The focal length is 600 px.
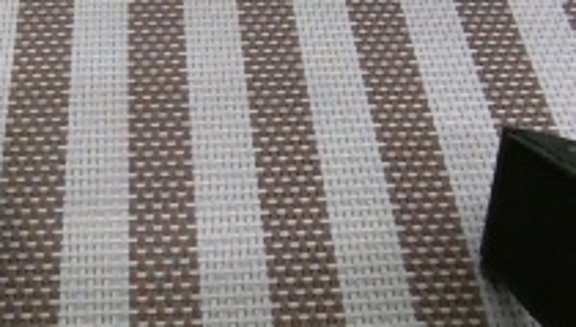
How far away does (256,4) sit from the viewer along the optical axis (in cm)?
12.4

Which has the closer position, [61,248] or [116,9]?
[61,248]

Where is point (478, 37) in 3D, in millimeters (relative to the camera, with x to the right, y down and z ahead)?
(38, -26, 128)

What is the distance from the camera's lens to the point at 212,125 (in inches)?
4.33

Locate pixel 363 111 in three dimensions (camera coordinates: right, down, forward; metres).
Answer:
(0.014, -0.010, 0.117)

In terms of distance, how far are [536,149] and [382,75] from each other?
41 mm

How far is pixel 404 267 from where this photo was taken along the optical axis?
0.105 metres

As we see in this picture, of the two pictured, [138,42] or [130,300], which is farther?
[138,42]

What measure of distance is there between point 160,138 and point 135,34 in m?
0.024

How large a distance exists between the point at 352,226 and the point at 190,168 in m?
0.030

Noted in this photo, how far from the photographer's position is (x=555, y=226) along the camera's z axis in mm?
83

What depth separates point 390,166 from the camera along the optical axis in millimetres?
113

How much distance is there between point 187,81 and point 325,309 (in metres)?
0.048

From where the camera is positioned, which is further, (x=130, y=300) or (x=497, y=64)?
(x=497, y=64)

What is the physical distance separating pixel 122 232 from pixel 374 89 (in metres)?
0.055

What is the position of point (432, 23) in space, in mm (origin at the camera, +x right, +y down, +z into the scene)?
(29, -29, 128)

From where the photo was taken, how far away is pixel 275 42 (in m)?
0.120

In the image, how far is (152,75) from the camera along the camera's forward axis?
4.43 inches

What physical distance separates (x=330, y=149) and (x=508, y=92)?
0.038 metres

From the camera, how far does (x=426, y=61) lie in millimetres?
124

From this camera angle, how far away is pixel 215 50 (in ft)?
0.385
